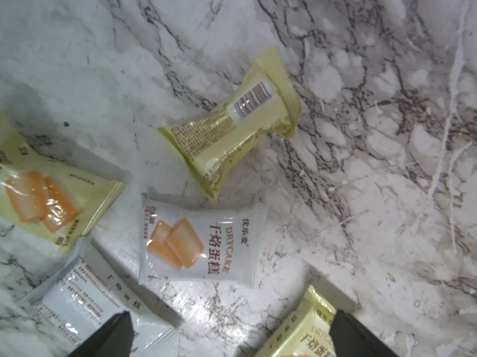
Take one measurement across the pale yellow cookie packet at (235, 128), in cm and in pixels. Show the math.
Actual size ≈ 7.4 cm
Edges: (187, 164), (293, 86)
Apparent size = sqrt((293 - 187)^2 + (164 - 86)^2) = 132 px
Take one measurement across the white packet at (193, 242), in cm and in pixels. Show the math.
Actual size ≈ 7.3 cm
Edges: (142, 240), (260, 246)
Apparent size = sqrt((260 - 142)^2 + (246 - 240)^2) = 118 px
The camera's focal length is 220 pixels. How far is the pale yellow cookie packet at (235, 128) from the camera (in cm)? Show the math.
Depth = focal length * actual size / apparent size = 220 * 7.4 / 132 = 12.3 cm
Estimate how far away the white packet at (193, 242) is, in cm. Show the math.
Depth = focal length * actual size / apparent size = 220 * 7.3 / 118 = 13.6 cm
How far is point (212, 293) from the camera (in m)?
0.152
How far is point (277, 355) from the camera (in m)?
0.145
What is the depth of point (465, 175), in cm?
16.2
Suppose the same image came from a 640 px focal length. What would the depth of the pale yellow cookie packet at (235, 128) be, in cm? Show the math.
Depth = focal length * actual size / apparent size = 640 * 7.4 / 132 = 35.9 cm
